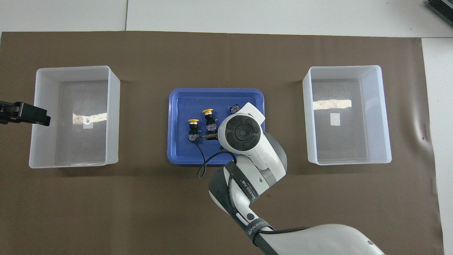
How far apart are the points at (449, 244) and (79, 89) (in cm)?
141.1
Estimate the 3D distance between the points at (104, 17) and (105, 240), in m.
0.82
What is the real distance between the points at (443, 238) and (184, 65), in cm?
109.1
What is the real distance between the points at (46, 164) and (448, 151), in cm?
142.0
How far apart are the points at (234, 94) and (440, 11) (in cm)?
86.6
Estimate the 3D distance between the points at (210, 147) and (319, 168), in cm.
39.6
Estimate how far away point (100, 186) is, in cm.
84.4
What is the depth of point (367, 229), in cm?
84.3
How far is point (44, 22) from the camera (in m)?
0.94
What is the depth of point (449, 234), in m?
0.83
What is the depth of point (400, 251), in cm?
82.4
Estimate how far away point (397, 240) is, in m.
0.82
